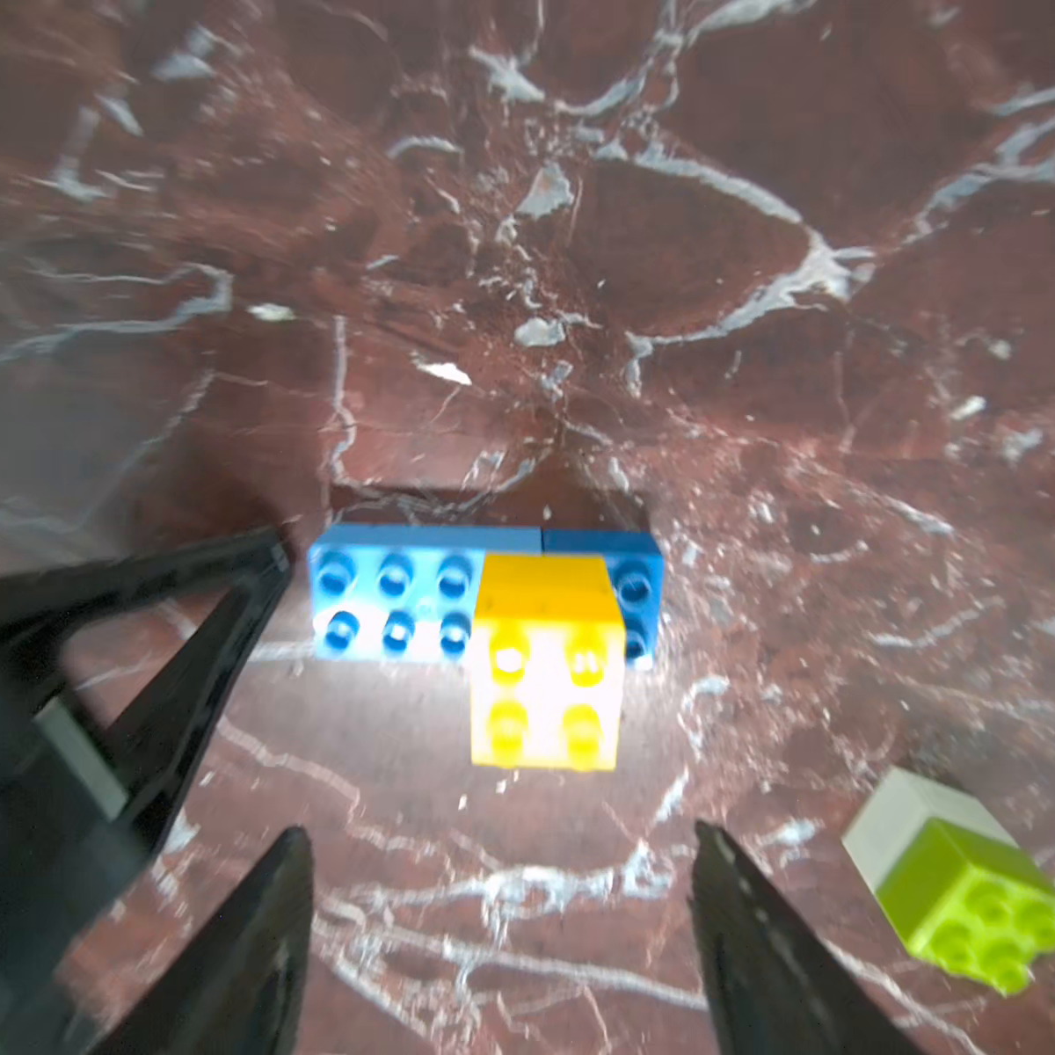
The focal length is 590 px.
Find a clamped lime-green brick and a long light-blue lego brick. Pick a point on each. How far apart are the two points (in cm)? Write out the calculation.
Clamped lime-green brick: at (968, 898), depth ≈ 16.2 cm
Long light-blue lego brick: at (394, 580), depth ≈ 16.1 cm
Difference in the image plane ≈ 17.7 cm
Depth difference = 16.2 − 16.1 = 0.1 cm
Straight-line distance = √(difference in the image plane² + depth difference²) = √(17.7² + 0.1²) = 17.7 cm
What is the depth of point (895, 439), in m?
0.16
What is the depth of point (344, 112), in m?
0.15
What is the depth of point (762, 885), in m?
0.08
